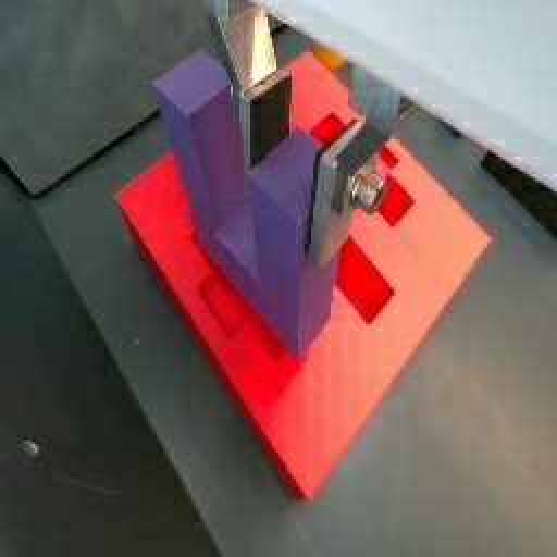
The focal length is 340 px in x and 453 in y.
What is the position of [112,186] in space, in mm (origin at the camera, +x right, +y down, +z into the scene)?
(-164, -73, 347)

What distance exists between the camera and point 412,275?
27.6cm

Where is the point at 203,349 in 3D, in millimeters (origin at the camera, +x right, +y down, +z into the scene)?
(-56, 42, 280)

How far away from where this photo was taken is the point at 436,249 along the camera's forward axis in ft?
0.94

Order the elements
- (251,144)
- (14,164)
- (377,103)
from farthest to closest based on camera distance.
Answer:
(14,164) → (251,144) → (377,103)

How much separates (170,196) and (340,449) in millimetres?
197

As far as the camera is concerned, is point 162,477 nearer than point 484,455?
Yes

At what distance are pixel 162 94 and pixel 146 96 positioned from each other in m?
0.23

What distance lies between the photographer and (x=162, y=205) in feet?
0.92

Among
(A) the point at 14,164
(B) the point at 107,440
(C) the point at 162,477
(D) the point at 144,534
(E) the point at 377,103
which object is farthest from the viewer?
(A) the point at 14,164

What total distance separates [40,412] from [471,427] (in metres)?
0.32

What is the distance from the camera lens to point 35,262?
0.892ft

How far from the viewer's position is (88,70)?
33.6cm

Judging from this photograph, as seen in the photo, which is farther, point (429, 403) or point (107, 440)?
point (429, 403)

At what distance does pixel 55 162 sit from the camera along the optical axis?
33.5 cm

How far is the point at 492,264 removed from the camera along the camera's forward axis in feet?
1.15

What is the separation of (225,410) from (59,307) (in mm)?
143

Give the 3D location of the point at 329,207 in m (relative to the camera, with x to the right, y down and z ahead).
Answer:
(0.020, -0.019, 0.118)

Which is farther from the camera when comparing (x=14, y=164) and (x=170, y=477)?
(x=14, y=164)

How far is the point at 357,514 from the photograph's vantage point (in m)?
0.26

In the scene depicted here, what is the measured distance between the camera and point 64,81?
0.33 metres

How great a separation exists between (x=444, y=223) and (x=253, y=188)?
0.729 feet

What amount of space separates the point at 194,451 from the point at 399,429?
0.17 meters
